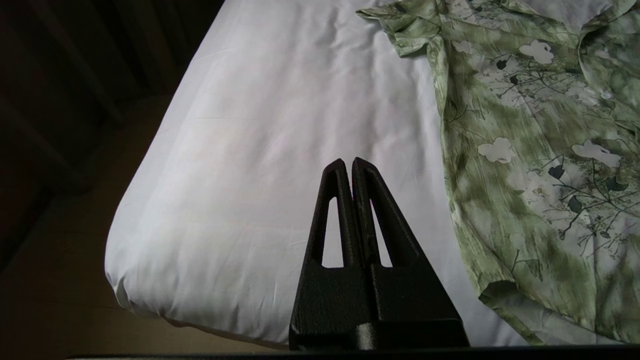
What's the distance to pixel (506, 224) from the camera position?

Roughly 0.339 m.

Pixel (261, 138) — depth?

Estimated at 0.389 m.

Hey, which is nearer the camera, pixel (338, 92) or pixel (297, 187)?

Pixel (297, 187), I think.

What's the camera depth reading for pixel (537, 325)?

It's roughly 0.297 m from the lens.

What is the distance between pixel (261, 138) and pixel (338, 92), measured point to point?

Around 0.137 m, point to point.

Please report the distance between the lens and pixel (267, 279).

Somewhere near 0.294 m.

